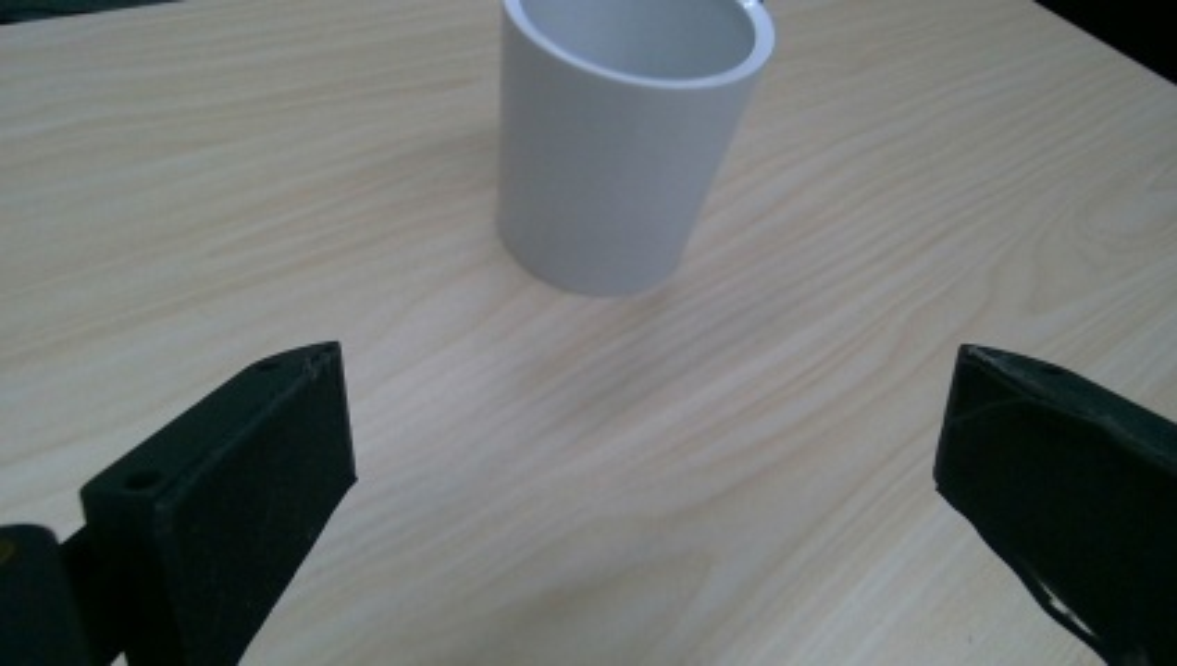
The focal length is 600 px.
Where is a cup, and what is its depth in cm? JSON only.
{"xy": [631, 142], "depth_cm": 18.8}
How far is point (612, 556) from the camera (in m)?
0.186
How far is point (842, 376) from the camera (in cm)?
23.7
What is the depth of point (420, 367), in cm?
21.2
